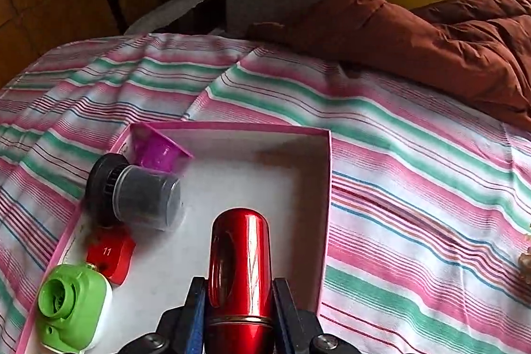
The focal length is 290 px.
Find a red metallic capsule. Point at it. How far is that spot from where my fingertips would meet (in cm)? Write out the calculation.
Where the fingertips would meet: at (240, 289), depth ≈ 12.9 cm
Red metallic capsule: at (238, 333), depth ≈ 9.6 cm
Forward = object depth − fingertip depth = 9.6 − 12.9 = -3.3 cm
Right of the fingertips ≈ -0.1 cm
Down from the fingertips ≈ 0.7 cm
Total distance = √(forward² + right² + down²) = √((-3.3)² + (-0.1)² + 0.7²) = 3.4 cm
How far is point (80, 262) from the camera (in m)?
0.212
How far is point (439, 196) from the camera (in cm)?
20.4
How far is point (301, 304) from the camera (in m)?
0.170
